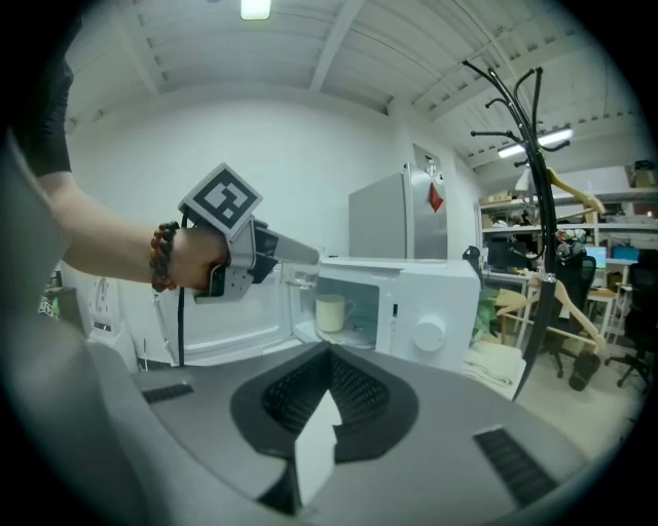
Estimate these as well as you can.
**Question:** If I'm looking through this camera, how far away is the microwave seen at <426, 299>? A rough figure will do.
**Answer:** 6in.

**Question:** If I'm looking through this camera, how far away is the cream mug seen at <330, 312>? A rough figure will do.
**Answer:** 16in.

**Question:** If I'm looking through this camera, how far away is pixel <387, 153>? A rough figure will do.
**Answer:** 54in.

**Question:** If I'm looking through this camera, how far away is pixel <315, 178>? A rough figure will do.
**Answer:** 45in.

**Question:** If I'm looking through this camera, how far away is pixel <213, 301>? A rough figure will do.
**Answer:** 6in.

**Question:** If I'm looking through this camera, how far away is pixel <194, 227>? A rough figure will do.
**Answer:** 6in.

